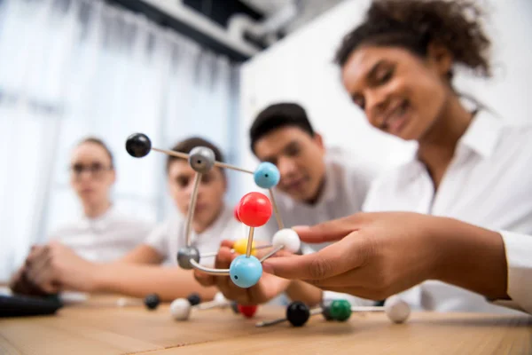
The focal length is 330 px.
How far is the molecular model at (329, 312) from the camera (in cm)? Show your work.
Opposite edges: (257, 322), (409, 317)
Real span ~ 19.3 cm
Span in pixels = sqrt((409 - 257)**2 + (322 - 317)**2) = 152 px
Depth = focal length * real span / span in pixels = 330 * 19.3 / 152 = 41.9 cm
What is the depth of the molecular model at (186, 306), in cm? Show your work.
Opposite edges: (169, 312), (257, 307)
Real span ~ 12.7 cm
Span in pixels = sqrt((257 - 169)**2 + (312 - 307)**2) = 88 px
Depth = focal length * real span / span in pixels = 330 * 12.7 / 88 = 47.6 cm
